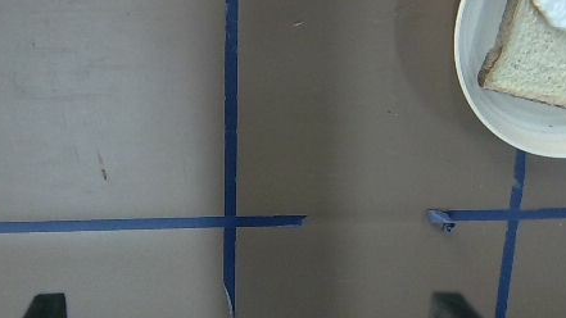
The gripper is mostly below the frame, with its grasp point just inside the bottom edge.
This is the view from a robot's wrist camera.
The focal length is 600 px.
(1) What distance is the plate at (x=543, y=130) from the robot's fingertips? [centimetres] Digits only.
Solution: 40.8
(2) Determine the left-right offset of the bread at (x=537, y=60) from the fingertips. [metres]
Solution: right 0.242
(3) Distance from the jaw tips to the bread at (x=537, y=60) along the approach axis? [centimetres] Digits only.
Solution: 29.8
